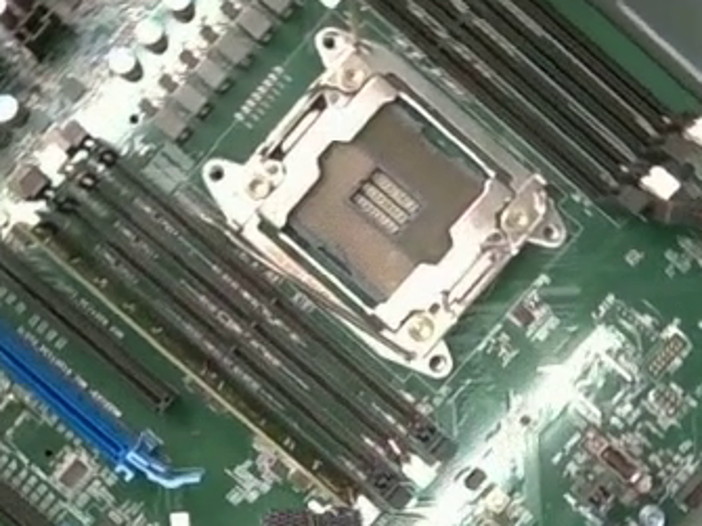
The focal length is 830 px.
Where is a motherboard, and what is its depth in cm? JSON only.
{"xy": [286, 231], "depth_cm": 26.7}
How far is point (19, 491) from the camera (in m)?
0.278
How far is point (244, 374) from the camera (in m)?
0.272
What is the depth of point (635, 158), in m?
0.263
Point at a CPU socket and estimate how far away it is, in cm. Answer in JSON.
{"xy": [380, 200], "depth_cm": 26.8}
